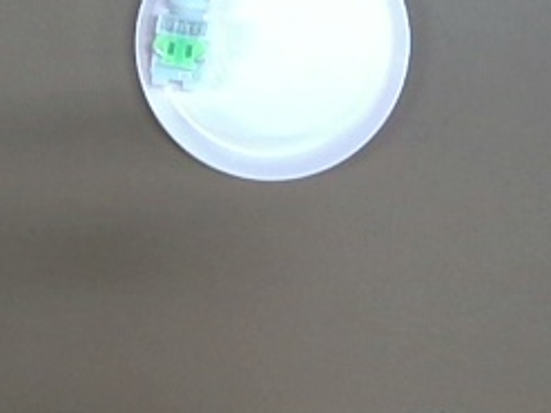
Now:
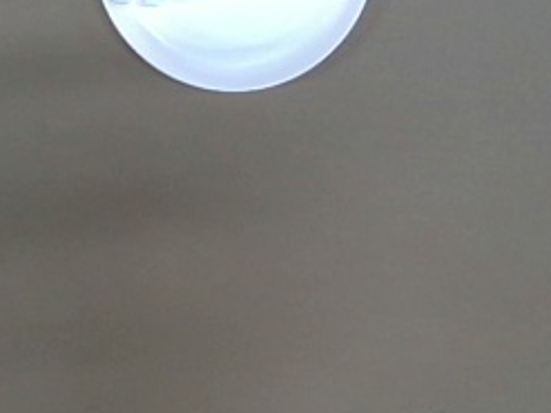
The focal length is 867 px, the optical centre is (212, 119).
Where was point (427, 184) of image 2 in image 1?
[445, 281]
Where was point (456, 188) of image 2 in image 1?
[473, 287]
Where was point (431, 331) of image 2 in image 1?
out of view
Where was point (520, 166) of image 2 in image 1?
[537, 269]
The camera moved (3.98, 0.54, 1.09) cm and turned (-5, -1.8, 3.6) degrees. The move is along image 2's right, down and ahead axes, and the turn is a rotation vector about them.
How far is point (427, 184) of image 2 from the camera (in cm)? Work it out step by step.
Match in image 1: (445, 281)
Lens distortion: small
Corrected for the turn = (445, 281) rotated by (5, 1.8, -3.6) degrees = (479, 189)
Disparity in x = 479 - 427 = 52 px
Pixels from centre = 479 - 212 = 267 px
Depth = (focal length * move right - pixels from centre * move ahead) / disparity = (867 * 3.98 - 267 * 1.09) / 52 = (3450.66 - 291.03) / 52 = 3159.63 / 52 = 60.8 cm
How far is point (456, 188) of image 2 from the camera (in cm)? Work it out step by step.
Match in image 1: (473, 287)
Lens distortion: small
Corrected for the turn = (473, 287) rotated by (5, 1.8, -3.6) degrees = (507, 194)
Disparity in x = 507 - 456 = 51 px
Pixels from centre = 507 - 212 = 295 px
Depth = (focal length * move right - pixels from centre * move ahead) / disparity = (867 * 3.98 - 295 * 1.09) / 51 = (3450.66 - 321.55) / 51 = 3129.11 / 51 = 61.4 cm
